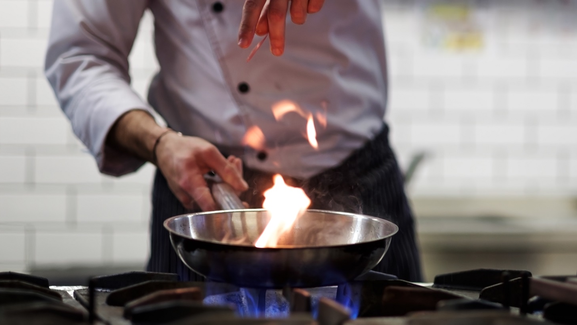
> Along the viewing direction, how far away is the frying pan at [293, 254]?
1120 millimetres
